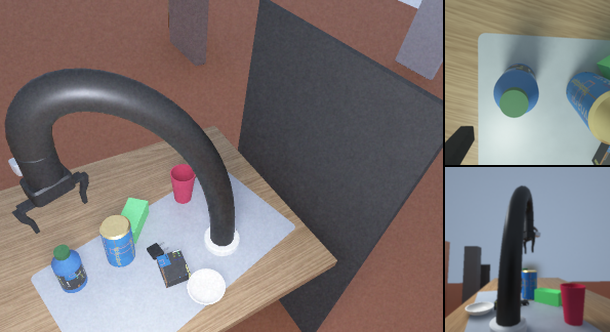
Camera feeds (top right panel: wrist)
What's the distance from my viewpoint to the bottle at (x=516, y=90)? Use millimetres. approx. 179 mm
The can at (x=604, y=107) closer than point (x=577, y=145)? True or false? true
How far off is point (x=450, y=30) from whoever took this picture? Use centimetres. approx. 28.7 cm
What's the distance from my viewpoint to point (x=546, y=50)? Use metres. approx. 0.294 m
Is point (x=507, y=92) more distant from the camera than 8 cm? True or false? true
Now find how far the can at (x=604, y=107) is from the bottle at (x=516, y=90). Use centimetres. approx. 9.4 cm
